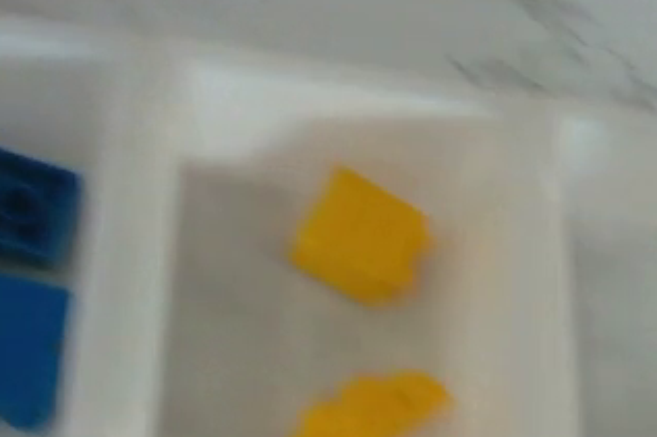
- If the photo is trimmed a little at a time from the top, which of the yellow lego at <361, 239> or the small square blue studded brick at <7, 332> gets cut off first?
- the yellow lego
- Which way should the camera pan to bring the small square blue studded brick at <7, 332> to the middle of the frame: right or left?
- left
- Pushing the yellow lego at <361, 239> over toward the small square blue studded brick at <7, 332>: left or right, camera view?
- left
